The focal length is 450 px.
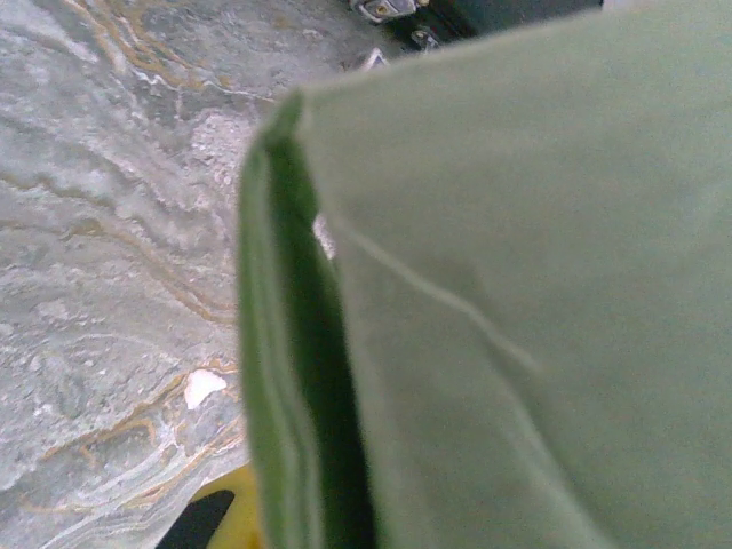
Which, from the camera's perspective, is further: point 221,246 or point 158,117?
point 221,246

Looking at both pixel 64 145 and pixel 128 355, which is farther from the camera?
pixel 128 355

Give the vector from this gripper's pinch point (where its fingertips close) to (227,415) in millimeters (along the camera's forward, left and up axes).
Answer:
(140, 77, -38)

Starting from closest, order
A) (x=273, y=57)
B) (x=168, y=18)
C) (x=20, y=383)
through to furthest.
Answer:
(x=20, y=383) < (x=168, y=18) < (x=273, y=57)

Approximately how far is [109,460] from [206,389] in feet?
0.16

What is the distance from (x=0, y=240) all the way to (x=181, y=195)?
0.226 feet

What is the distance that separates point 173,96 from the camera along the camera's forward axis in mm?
196

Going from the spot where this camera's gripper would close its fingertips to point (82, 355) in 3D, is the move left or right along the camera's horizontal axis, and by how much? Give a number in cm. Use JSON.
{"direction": "left", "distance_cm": 11.8}

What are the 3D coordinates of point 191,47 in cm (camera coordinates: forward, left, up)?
(19.9, 8.1, 10.2)

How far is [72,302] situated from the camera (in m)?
0.17

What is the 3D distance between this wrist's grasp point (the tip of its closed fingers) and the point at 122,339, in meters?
0.15

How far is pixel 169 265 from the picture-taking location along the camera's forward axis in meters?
0.20

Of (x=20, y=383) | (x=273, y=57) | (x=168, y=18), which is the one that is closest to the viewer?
(x=20, y=383)

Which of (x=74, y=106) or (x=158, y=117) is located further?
(x=158, y=117)

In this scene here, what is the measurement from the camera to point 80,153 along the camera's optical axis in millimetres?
172

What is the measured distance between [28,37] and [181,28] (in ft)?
0.19

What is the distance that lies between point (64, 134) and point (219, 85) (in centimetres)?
7.2

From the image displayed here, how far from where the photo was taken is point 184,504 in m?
0.22

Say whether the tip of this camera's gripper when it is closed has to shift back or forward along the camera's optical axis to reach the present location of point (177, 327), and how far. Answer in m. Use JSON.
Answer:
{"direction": "forward", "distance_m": 0.116}

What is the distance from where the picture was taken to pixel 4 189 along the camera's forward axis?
0.512 feet

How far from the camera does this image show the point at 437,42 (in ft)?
0.90

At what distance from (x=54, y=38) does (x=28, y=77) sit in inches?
0.70

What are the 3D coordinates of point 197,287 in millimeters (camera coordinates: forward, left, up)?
(214, 83, -6)

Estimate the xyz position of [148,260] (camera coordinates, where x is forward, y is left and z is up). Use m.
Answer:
(0.195, 0.098, 0.007)

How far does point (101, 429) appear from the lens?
18.8 cm

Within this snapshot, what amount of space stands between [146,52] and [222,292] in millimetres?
110

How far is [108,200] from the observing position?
0.593 feet
